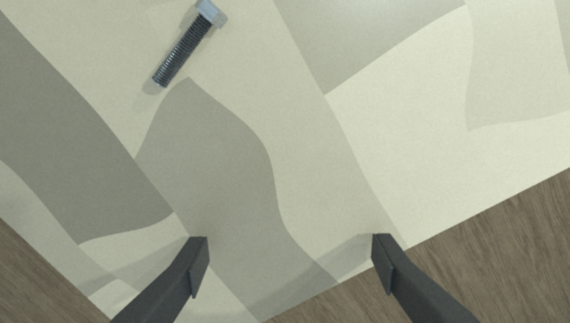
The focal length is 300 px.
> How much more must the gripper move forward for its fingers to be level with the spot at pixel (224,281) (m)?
0.007 metres
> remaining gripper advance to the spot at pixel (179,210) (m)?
0.006 metres
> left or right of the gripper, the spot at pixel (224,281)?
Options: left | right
left
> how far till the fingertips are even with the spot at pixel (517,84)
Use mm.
6 millimetres
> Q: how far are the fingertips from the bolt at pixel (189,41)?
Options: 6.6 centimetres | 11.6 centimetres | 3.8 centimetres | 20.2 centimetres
11.6 centimetres
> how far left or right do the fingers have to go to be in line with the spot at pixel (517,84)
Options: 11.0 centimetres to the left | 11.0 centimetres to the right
11.0 centimetres to the right
